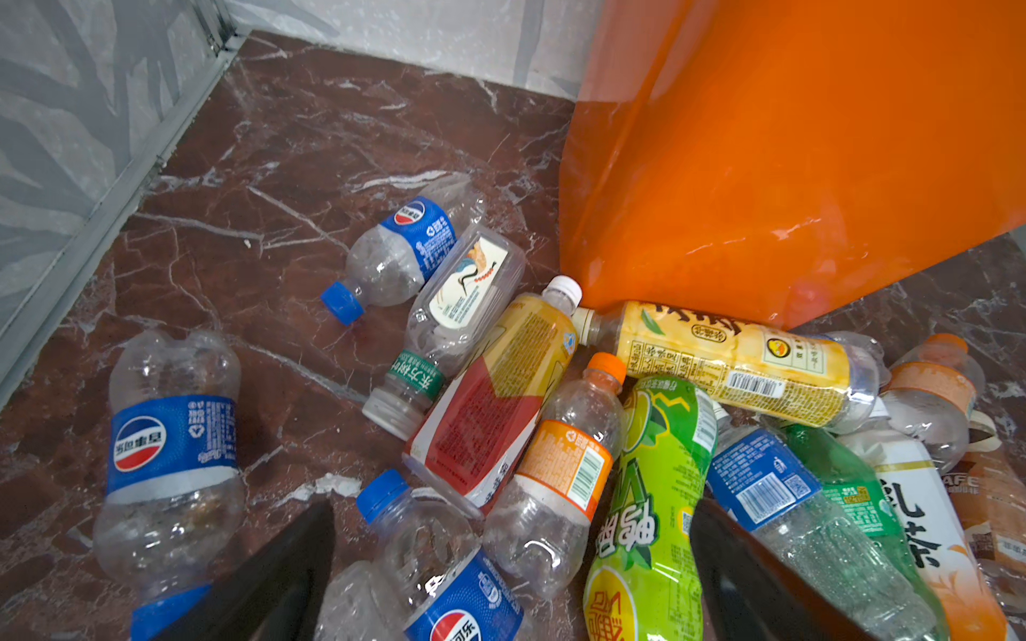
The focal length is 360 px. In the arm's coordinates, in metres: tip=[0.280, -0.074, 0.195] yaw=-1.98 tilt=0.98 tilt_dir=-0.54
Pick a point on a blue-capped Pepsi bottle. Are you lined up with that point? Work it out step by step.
Blue-capped Pepsi bottle: at (434, 567)
Where the gripper would land if it went straight down: (463, 530)
Error right in the image ~ -0.016 m
Error up in the image ~ -0.017 m
Image right, in the arm's axes = (cos(yaw), sin(yaw)) = (cos(-1.98), sin(-1.98)) = (-0.398, -0.917)
Image up, in the arm's axes = (-sin(yaw), cos(yaw)) = (0.917, -0.398)
Move = error right * image right + error up * image up = -0.016 * (-0.398, -0.917) + (-0.017) * (0.917, -0.398) = (-0.009, 0.021) m
Goal = tip + move = (0.280, -0.074) + (-0.009, 0.021) = (0.271, -0.053) m
Length of the move = sqrt((-0.009)**2 + 0.021**2) = 0.023 m
Lined up (within 0.02 m)? 0.023 >= 0.02, so no
